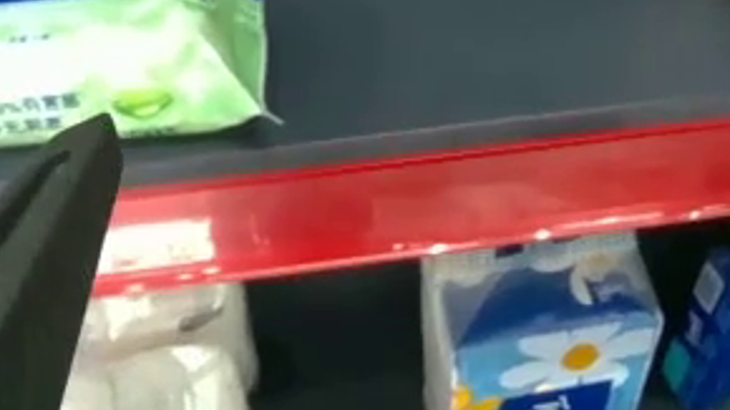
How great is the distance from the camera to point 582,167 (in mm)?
310

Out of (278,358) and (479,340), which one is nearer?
(479,340)

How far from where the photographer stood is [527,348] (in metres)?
0.511

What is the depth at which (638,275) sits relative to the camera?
525 mm

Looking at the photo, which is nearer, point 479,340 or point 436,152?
point 436,152

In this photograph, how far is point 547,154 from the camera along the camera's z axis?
308mm

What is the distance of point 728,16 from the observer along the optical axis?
35.5 centimetres

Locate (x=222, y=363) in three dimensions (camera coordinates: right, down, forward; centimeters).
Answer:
(-9.3, 10.4, 55.0)

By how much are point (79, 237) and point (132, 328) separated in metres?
0.502

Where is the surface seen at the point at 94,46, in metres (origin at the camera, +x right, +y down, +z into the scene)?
(-0.092, -0.054, 0.283)

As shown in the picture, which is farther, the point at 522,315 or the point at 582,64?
the point at 522,315

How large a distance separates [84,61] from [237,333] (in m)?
0.367

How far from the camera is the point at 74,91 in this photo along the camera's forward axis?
288mm

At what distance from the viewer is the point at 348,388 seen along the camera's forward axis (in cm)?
71.5

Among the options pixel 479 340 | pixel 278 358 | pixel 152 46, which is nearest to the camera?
pixel 152 46

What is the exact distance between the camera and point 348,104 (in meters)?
0.324

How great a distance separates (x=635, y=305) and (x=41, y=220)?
46.3cm

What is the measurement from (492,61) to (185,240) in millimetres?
142

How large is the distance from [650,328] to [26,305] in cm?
47.7

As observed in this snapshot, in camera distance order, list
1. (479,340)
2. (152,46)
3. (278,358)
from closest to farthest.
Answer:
(152,46) < (479,340) < (278,358)

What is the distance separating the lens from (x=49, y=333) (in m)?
0.103

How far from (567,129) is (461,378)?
24.9cm

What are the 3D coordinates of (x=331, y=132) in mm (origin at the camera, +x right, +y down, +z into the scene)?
(-13, -27, 313)
